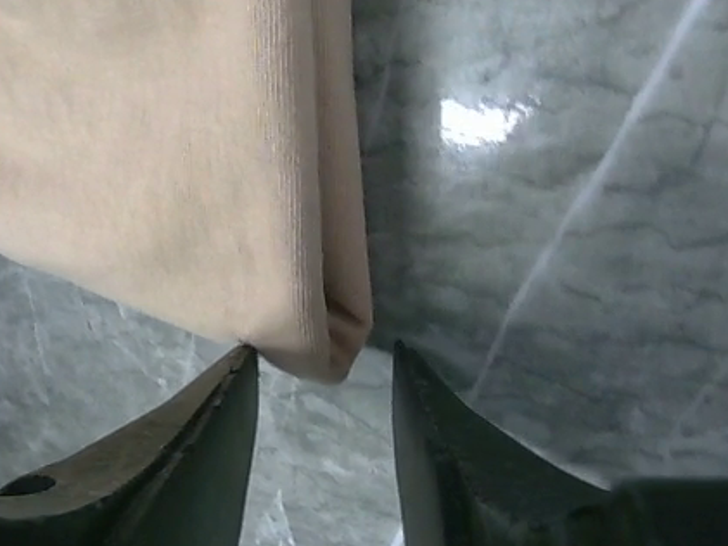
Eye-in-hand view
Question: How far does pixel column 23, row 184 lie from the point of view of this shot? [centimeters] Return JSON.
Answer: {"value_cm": 16.4}

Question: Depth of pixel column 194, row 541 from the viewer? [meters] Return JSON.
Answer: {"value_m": 0.087}

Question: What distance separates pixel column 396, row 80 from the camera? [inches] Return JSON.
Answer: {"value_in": 4.7}

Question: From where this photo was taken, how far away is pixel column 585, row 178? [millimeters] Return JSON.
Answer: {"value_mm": 109}

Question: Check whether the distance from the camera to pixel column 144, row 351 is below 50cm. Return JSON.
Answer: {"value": true}

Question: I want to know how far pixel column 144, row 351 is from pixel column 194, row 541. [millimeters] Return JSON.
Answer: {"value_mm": 135}

